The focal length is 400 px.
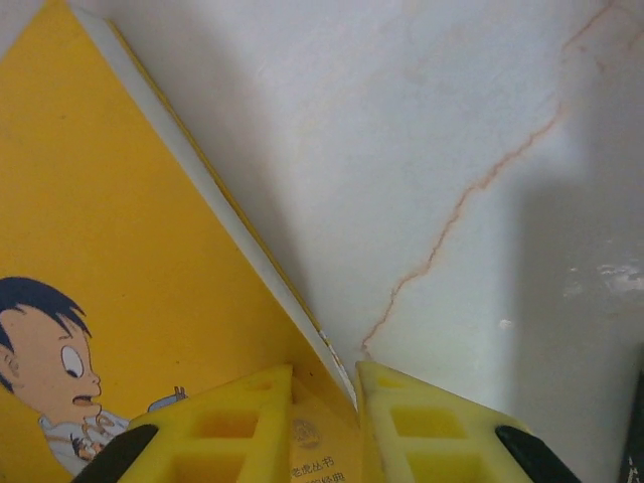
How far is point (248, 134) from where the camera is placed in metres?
0.082

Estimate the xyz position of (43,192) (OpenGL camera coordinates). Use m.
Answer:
(-0.062, 0.011, -0.088)

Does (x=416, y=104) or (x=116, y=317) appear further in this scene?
(x=116, y=317)

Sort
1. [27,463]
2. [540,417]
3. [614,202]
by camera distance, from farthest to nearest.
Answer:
[27,463], [540,417], [614,202]

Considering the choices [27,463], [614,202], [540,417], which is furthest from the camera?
[27,463]

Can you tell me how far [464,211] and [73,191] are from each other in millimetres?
82

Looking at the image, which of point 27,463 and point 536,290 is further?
point 27,463

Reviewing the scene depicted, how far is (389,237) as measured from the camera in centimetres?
8.2

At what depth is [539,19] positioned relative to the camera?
0.197 ft

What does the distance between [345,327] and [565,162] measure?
5.6cm

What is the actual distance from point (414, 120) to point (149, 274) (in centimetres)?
6.6

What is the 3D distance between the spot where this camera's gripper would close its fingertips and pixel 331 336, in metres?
0.011

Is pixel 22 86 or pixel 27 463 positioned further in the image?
pixel 27 463

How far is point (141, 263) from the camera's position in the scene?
0.089 meters

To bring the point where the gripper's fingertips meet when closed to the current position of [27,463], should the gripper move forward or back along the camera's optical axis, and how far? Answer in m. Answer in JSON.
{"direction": "forward", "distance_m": 0.047}

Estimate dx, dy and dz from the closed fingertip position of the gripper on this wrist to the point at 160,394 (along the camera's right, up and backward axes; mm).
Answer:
(-44, -8, -12)

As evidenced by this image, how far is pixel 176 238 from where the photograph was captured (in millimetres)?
84

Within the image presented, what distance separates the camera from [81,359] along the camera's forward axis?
0.359 feet

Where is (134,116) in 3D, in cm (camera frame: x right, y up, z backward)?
(-3.5, 2.4, -7.5)

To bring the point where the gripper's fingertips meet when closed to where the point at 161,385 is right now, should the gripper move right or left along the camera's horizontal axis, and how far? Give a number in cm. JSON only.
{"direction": "left", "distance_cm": 4.3}

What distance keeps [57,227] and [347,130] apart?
7.1 cm

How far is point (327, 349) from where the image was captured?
9.4 centimetres

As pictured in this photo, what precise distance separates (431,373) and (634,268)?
4.6 cm

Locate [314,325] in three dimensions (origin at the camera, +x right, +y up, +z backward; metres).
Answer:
(-0.001, -0.020, -0.096)

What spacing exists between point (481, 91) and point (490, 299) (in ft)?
0.133

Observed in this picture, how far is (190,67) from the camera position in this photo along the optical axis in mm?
80

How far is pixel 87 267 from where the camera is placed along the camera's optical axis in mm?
94
